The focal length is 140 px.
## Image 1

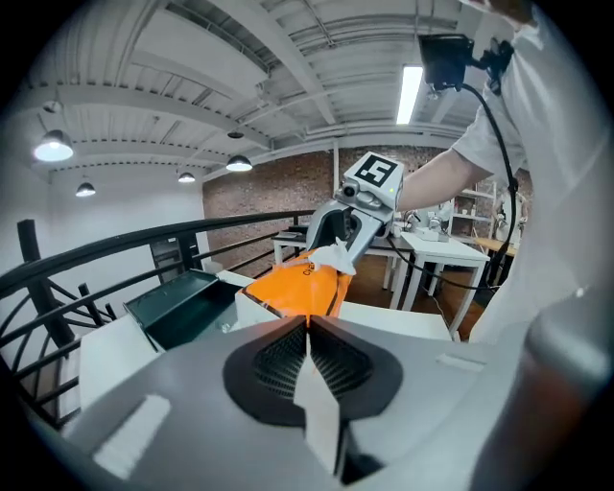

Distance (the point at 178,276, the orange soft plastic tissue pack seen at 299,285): 0.48 m.
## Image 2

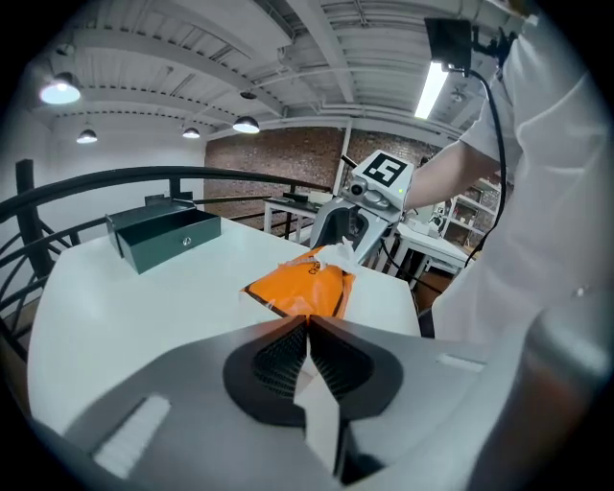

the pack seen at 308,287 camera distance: 0.12 m.
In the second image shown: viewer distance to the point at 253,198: 1.32 m.
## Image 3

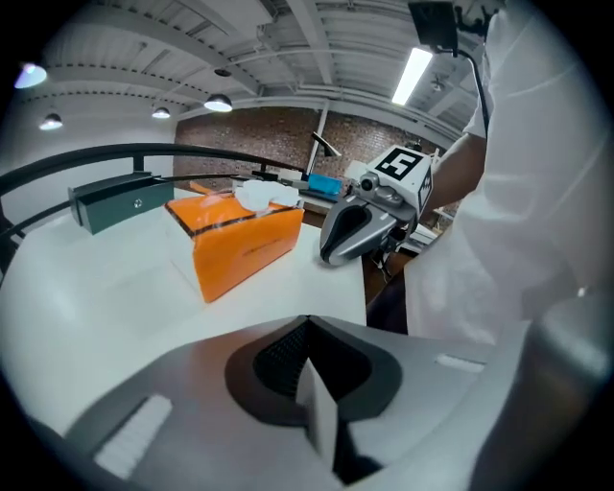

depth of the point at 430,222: 2.84 m.
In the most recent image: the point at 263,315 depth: 0.13 m.
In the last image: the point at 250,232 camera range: 0.14 m.
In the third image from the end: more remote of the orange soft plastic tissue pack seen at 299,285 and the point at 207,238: The point at 207,238.
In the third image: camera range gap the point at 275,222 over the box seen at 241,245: 0.04 m.
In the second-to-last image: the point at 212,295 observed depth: 0.19 m.
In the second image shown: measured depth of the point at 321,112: 2.51 m.
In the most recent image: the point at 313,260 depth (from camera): 0.23 m.
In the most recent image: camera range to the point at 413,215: 0.16 m.
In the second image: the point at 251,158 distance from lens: 3.83 m.
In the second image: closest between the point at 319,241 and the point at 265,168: The point at 319,241.
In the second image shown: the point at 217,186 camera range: 4.60 m.
